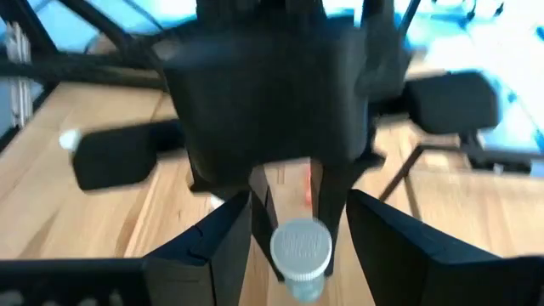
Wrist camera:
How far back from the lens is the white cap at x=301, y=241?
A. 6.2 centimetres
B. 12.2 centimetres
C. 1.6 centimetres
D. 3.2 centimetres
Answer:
B
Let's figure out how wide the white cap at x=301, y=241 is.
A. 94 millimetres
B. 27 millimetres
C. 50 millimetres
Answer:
B
